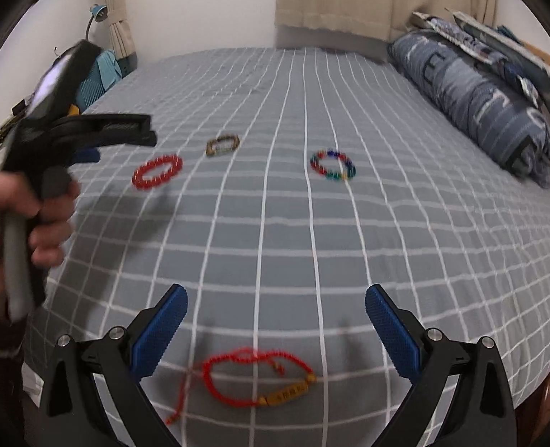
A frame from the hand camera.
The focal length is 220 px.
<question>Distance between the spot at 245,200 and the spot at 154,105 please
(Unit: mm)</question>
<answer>536 millimetres</answer>
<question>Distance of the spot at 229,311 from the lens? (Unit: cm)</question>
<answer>16.3 centimetres</answer>
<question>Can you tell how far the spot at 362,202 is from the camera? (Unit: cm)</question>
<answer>23.9 centimetres</answer>
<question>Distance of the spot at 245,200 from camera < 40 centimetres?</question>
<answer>Yes</answer>
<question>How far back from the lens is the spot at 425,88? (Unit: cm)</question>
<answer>60.7 centimetres</answer>
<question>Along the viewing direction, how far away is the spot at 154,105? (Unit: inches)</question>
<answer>20.2 inches</answer>
